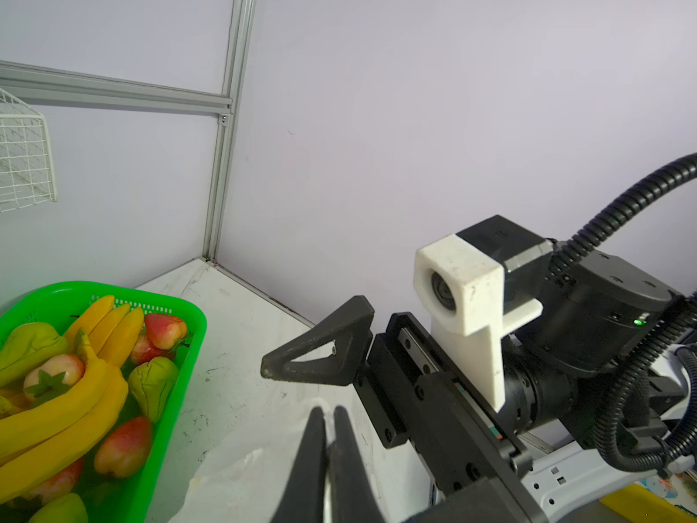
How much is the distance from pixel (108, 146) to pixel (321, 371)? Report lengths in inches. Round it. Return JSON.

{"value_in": 21}

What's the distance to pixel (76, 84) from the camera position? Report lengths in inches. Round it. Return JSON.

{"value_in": 15}

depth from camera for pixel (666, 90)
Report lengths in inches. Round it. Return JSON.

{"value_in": 18}

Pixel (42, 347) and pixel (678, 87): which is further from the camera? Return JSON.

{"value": "pixel (678, 87)"}

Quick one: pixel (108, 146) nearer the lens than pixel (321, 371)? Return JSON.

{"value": false}

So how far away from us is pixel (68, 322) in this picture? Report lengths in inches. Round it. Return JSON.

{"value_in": 18}

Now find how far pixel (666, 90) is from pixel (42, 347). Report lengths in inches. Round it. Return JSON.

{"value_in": 37}

